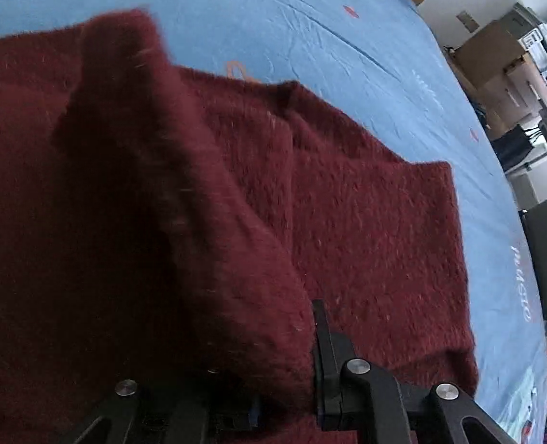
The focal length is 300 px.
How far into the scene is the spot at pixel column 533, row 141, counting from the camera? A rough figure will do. 124 centimetres
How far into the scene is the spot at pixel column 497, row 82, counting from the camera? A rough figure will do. 113 centimetres
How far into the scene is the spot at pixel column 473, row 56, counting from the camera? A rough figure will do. 122 centimetres
